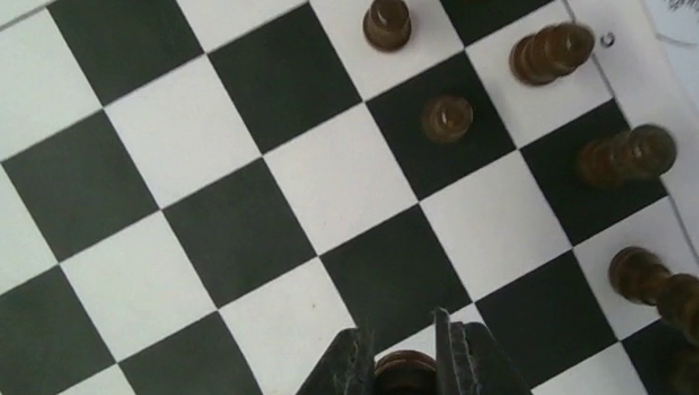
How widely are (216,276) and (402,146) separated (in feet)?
0.241

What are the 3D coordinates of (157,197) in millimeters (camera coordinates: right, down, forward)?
(-61, 0, 188)

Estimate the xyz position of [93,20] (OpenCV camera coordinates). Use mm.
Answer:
(-80, -57, 183)

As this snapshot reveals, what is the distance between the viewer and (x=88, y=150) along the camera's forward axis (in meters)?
0.187

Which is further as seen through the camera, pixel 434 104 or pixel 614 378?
pixel 614 378

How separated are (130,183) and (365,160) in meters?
0.076

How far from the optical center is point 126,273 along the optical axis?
7.50 inches

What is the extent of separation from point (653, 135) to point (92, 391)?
0.187 m

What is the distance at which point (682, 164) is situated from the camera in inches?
7.01

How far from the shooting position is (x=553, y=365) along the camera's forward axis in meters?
0.187

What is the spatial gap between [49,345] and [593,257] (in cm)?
18.0

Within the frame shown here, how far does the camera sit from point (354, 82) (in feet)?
0.593

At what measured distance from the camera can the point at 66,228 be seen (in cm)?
19.0

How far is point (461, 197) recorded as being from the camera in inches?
7.19

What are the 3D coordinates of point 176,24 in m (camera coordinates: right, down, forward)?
(-0.055, -0.055, 0.182)

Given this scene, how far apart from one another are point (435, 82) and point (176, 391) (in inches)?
5.17

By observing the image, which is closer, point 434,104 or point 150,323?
point 434,104

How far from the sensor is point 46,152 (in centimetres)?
18.8

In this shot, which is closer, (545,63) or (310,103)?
(545,63)

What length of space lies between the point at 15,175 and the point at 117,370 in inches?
2.78

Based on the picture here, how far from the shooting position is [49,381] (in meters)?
0.195
